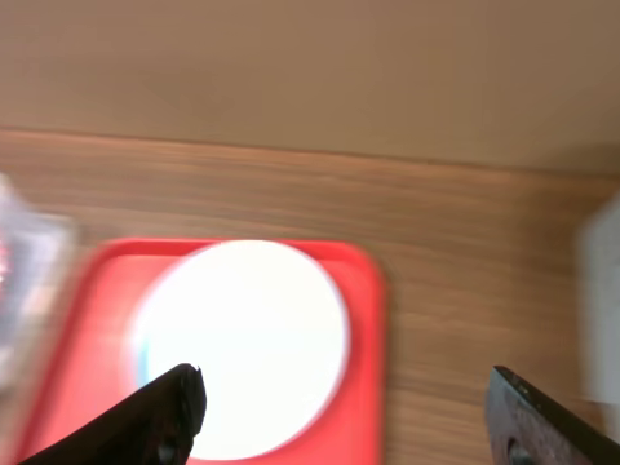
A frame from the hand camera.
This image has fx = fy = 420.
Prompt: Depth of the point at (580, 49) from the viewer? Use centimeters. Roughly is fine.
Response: 29 centimeters.

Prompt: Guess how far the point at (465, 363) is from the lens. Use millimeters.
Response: 336 millimeters.

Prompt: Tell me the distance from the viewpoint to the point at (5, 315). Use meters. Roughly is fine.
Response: 0.43 meters.

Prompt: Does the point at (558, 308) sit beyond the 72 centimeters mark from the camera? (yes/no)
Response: No.

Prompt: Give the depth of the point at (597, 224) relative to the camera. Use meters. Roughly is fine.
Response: 0.36 meters.

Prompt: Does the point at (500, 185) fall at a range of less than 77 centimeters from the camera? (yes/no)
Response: Yes.

